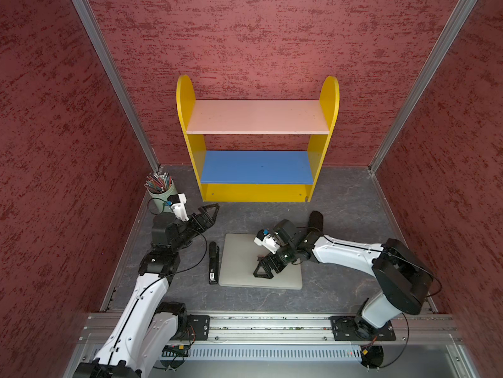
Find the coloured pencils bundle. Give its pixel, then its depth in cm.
(159, 183), 98.5 cm
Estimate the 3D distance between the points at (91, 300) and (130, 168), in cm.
53.7
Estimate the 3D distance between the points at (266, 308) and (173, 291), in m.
0.344
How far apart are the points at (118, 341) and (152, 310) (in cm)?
8.1
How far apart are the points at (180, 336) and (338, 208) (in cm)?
81.0
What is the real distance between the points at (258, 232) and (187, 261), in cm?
32.7
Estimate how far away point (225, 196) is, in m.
1.088
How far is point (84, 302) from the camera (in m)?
0.757
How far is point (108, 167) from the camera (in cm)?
86.9
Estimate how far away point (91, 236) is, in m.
0.780
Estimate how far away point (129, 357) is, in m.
0.407
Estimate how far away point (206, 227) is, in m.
0.680
